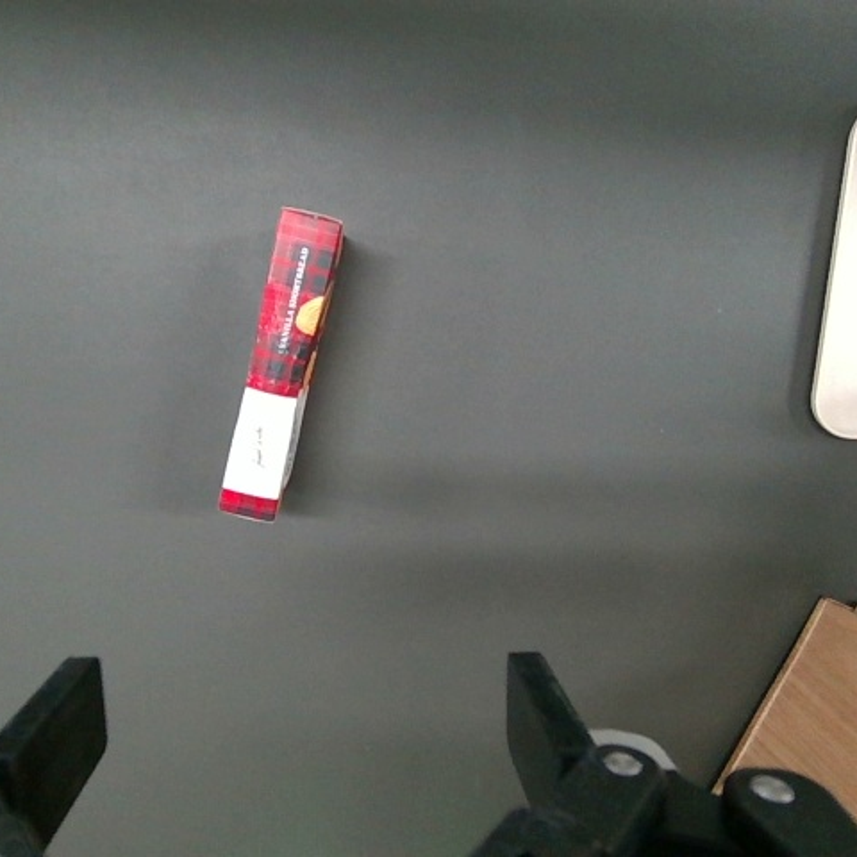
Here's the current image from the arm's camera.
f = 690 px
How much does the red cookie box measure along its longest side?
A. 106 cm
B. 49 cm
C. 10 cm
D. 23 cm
D
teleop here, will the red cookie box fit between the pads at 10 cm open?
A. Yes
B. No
A
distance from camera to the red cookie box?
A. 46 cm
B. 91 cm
A
